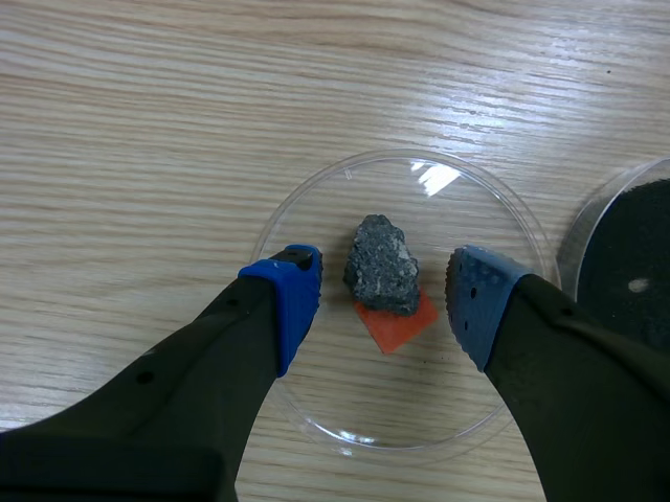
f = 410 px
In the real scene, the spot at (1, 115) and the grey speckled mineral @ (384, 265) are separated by 12.5 cm, point to point.
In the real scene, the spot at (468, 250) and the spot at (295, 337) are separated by 6.0 cm, point to point.
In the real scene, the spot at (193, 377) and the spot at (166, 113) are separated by 8.9 cm, point to point.
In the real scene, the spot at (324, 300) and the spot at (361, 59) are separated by 7.7 cm, point to point.
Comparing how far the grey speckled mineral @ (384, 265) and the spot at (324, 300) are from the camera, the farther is the spot at (324, 300).
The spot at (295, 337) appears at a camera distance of 12.5 cm.
